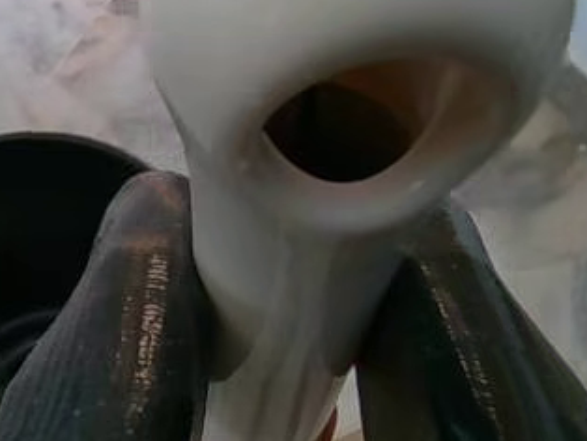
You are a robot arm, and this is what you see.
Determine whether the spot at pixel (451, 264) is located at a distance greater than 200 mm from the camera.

no

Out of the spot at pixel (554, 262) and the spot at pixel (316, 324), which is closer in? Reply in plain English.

The closer one is the spot at pixel (316, 324).

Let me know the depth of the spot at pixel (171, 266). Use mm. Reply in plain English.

Roughly 74 mm.

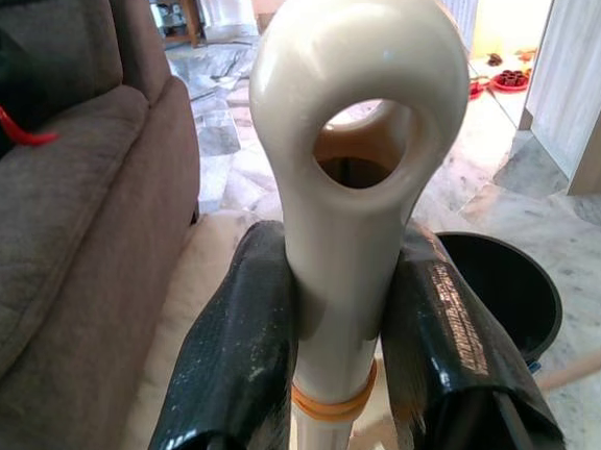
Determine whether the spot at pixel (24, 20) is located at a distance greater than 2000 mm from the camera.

no

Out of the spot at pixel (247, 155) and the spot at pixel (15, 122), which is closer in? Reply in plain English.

The closer one is the spot at pixel (15, 122).

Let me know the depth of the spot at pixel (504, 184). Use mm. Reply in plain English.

Roughly 1307 mm.

